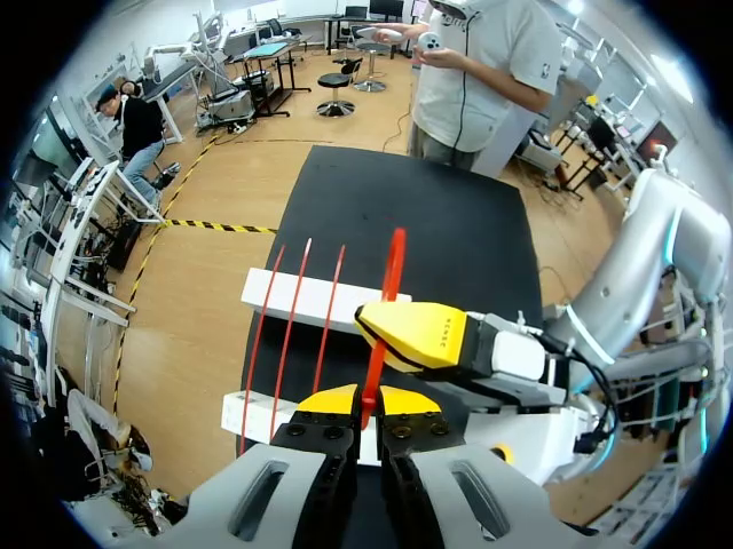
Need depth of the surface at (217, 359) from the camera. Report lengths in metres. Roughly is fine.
Around 1.10 m.
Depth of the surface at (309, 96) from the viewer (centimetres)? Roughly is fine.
Maybe 200 cm.
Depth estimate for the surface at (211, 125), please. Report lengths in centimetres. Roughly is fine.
That's 174 cm.
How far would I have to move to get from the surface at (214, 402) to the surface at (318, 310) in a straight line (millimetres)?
The distance is about 1191 mm.
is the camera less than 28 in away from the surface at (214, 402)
No
